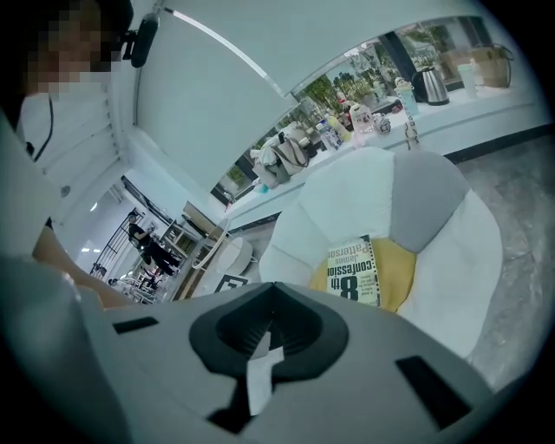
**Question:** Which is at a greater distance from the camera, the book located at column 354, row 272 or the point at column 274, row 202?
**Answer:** The point at column 274, row 202 is deeper.

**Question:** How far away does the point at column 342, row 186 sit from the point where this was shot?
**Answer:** Somewhere near 51.1 cm.

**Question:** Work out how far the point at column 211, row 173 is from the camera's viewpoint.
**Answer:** I'd estimate 146.6 cm.

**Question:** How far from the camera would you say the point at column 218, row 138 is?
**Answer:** The point at column 218, row 138 sits about 108.6 cm away.

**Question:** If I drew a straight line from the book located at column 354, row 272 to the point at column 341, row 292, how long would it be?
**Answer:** Looks like 7.8 cm.

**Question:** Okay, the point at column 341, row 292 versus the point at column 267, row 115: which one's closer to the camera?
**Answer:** The point at column 341, row 292 is nearer the lens.

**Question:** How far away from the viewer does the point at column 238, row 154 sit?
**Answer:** Close to 117.5 cm.

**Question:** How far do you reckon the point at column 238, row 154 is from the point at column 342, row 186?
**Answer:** They're about 105.0 cm apart.

